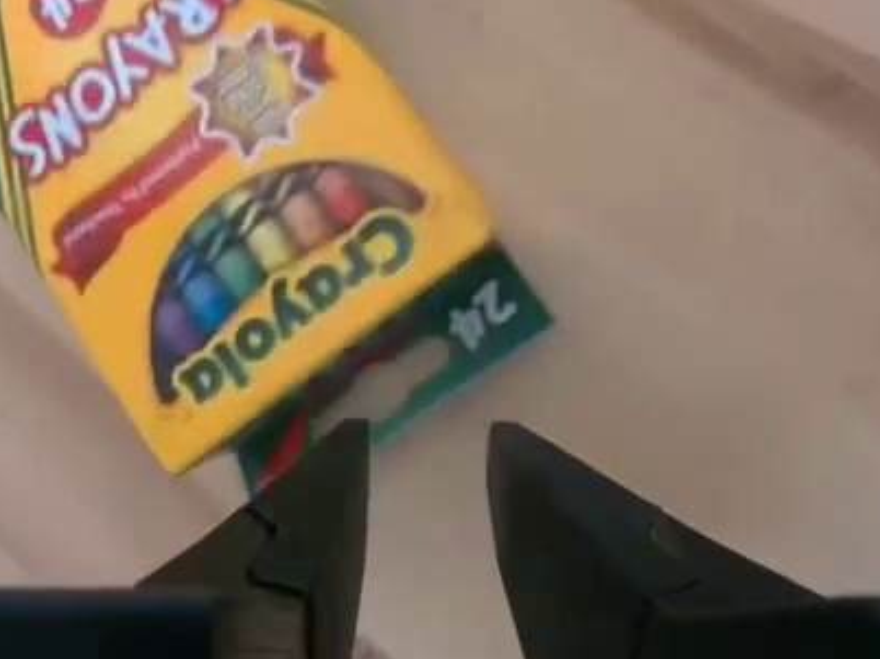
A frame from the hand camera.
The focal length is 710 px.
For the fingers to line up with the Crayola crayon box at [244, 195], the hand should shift 1.3 inches to the left.
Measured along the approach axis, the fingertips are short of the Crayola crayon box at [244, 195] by 1.0 inches.
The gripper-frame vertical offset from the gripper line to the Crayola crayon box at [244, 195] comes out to 1.3 inches up.
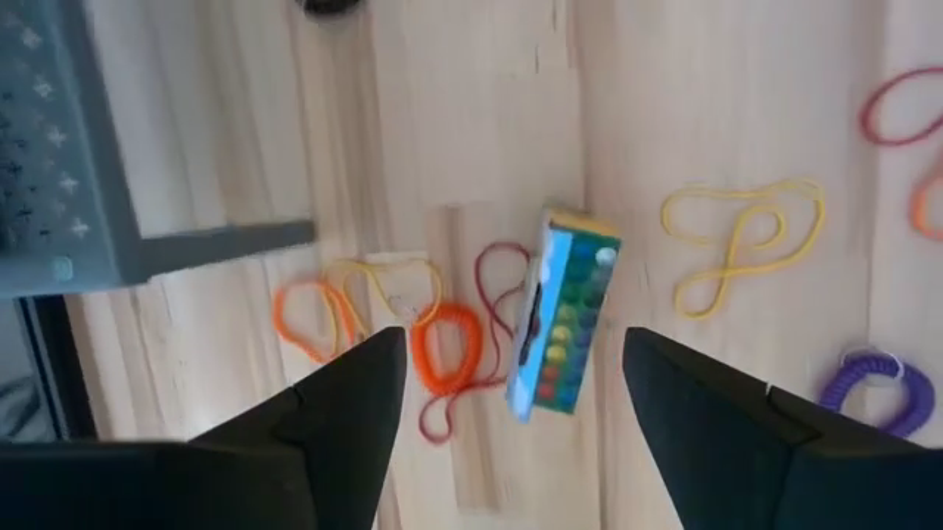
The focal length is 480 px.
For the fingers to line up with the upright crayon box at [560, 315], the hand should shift 0.8 inches to the right.
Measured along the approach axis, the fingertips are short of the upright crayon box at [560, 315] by 2.3 inches.
